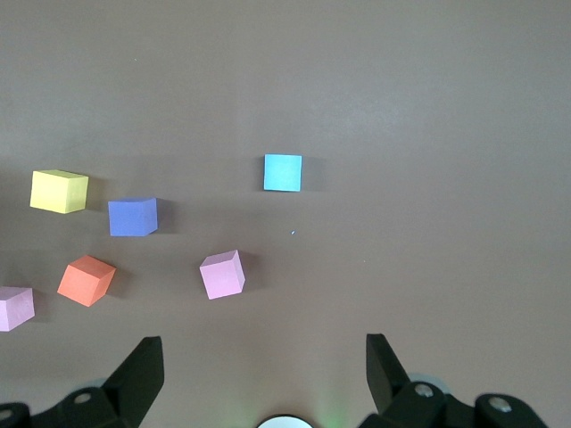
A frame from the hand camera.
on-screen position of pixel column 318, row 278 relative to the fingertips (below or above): above
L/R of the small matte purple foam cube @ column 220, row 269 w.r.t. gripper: left
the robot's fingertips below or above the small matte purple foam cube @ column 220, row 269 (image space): below
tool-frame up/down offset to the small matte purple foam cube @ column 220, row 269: down by 82 millimeters
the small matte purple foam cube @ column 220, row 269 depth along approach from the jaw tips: 421 millimeters
